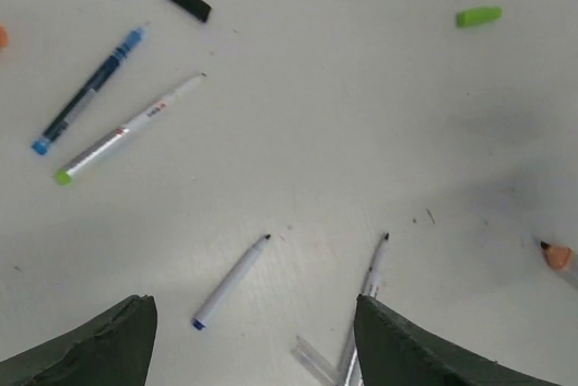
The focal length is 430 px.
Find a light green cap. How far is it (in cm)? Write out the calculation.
Pixel: (479, 16)
Edge pixels: (456, 21), (502, 11)
Apparent size = √((502 − 456)² + (21 − 11)²) = 47 px
Physical size ≈ 4.3 cm
Depth = focal length × physical size ÷ apparent size = 430 × 4.3 ÷ 47 = 39.3 cm
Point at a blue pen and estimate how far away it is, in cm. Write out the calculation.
Pixel: (89, 91)
Edge pixels: (36, 152), (144, 27)
Apparent size = √((144 − 36)² + (152 − 27)²) = 165 px
Physical size ≈ 11.9 cm
Depth = focal length × physical size ÷ apparent size = 430 × 11.9 ÷ 165 = 31.0 cm
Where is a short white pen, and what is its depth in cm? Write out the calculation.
Pixel: (231, 282)
Edge pixels: (194, 327), (265, 234)
Apparent size = √((265 − 194)² + (327 − 234)²) = 117 px
Physical size ≈ 8.6 cm
Depth = focal length × physical size ÷ apparent size = 430 × 8.6 ÷ 117 = 31.6 cm
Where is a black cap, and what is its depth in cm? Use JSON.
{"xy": [185, 1], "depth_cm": 31.4}
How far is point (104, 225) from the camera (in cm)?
30.0
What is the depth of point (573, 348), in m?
0.39
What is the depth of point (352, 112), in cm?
34.9
